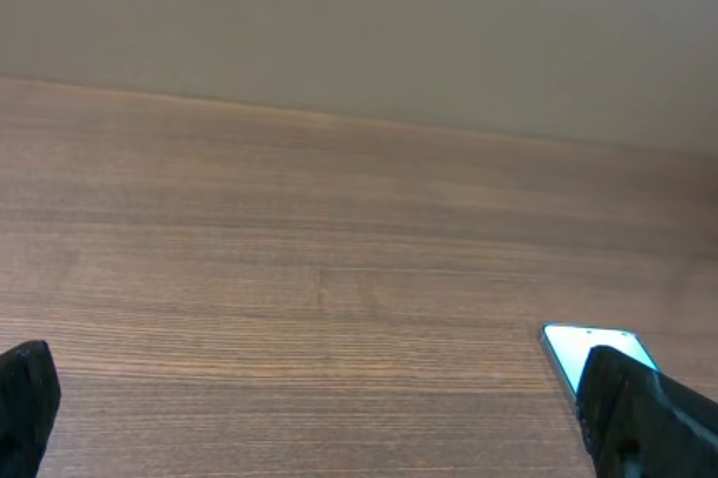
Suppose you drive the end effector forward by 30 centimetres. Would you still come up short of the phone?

No

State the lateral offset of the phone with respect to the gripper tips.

16.0 centimetres to the right

